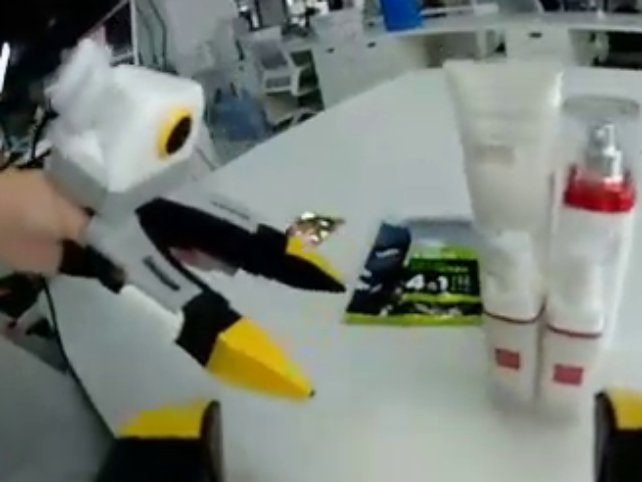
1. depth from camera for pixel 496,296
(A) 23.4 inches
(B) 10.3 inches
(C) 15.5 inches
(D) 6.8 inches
D
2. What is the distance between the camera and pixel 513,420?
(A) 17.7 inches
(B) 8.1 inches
B
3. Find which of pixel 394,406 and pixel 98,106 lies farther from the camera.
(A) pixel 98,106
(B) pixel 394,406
B
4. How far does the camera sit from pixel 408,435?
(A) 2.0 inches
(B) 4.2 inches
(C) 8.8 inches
C
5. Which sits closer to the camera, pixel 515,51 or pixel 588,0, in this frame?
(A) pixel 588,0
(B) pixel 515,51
B
